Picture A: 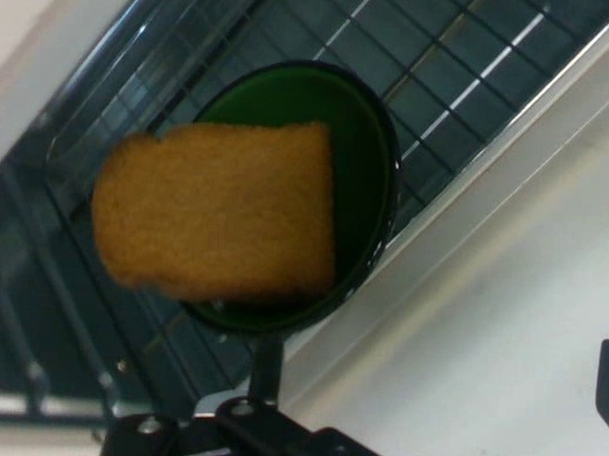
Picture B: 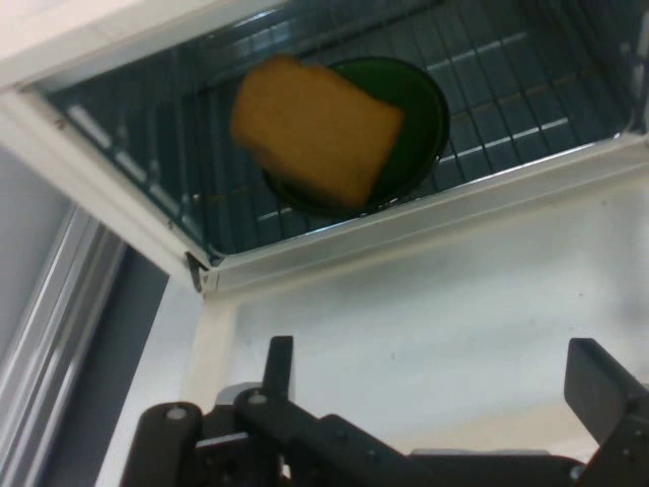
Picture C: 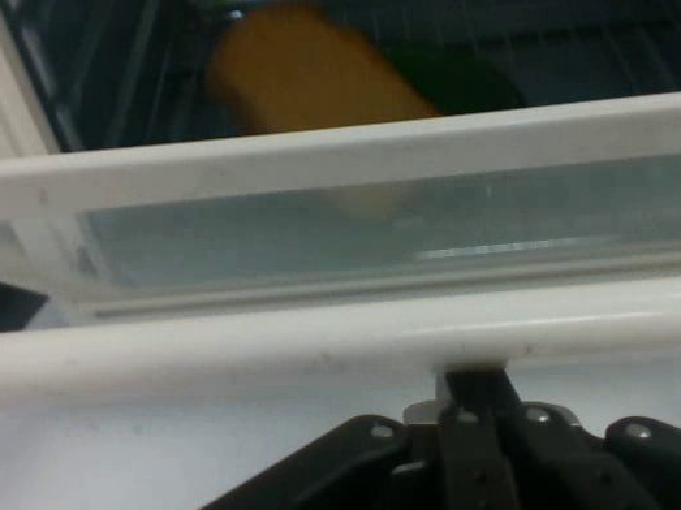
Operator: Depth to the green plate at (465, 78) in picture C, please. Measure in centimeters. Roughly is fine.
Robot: about 46 centimetres
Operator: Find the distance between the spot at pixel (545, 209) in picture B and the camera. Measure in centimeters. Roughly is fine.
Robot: about 49 centimetres
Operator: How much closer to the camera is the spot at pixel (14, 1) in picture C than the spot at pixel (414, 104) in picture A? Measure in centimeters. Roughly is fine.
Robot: 9 centimetres
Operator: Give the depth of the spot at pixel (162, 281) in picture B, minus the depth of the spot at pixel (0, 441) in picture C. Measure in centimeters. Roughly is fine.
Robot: 32 centimetres
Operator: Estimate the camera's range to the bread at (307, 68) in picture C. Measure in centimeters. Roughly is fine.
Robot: about 44 centimetres
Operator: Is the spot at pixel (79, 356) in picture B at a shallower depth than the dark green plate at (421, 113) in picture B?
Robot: no
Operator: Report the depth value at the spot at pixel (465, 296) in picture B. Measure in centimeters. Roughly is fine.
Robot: about 52 centimetres
